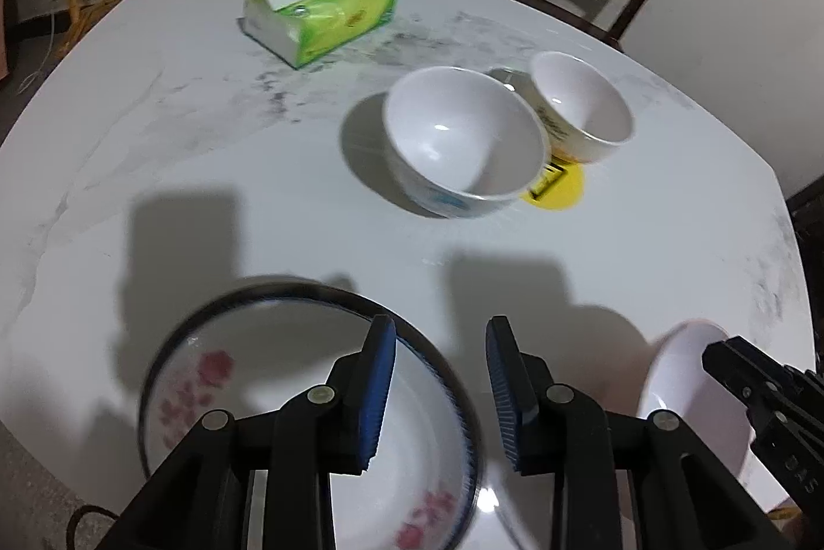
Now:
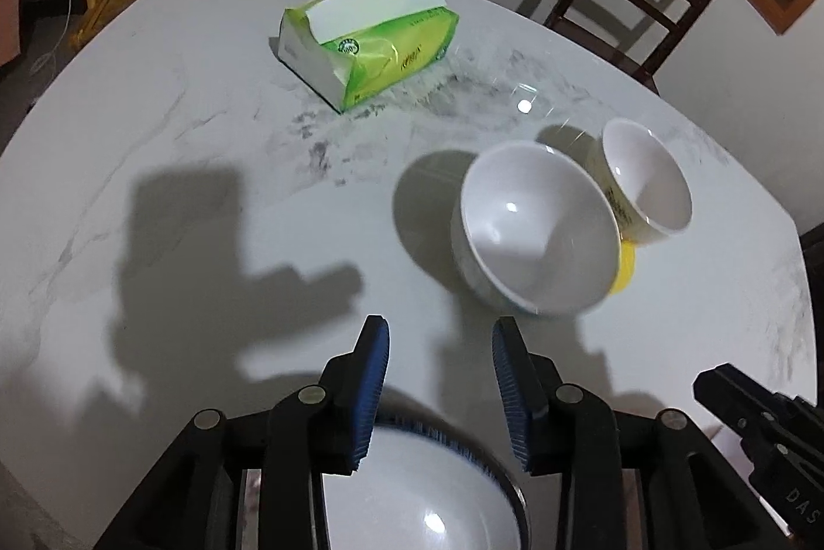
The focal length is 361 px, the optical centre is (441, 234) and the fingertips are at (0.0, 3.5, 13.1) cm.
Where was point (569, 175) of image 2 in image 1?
[493, 92]
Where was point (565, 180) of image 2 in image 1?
[490, 98]
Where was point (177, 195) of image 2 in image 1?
[156, 144]
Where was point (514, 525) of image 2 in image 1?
[458, 425]
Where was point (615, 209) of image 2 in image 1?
[546, 123]
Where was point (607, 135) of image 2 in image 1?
[538, 64]
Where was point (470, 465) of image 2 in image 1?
[408, 355]
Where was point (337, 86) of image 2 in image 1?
[291, 46]
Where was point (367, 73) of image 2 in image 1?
[316, 31]
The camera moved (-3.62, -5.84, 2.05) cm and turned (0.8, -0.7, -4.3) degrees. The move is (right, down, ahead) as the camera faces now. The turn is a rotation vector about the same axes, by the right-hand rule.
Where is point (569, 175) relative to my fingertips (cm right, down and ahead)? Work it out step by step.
In image 1: (493, 92)
Lens distortion: too large to triangulate
Depth by eye ≈ 23.6 cm
Right of the camera ≈ 8.9 cm
Down from the camera ≈ -4.1 cm
Offset = (right, down, depth) − fingertips = (8.9, -4.1, 23.6) − (0.0, 3.5, 13.1) = (8.9, -7.6, 10.5) cm
Is that point where the fingertips would close? no
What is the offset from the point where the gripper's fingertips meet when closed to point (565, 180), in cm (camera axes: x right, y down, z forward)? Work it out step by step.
In image 1: (490, 98)
Lens distortion: too large to triangulate
Depth by eye ≈ 24.0 cm
Right of the camera ≈ 8.6 cm
Down from the camera ≈ -3.7 cm
Offset = (right, down, depth) − fingertips = (8.6, -3.7, 24.0) − (0.0, 3.5, 13.1) = (8.6, -7.2, 10.9) cm
Is that point where the fingertips would close? no
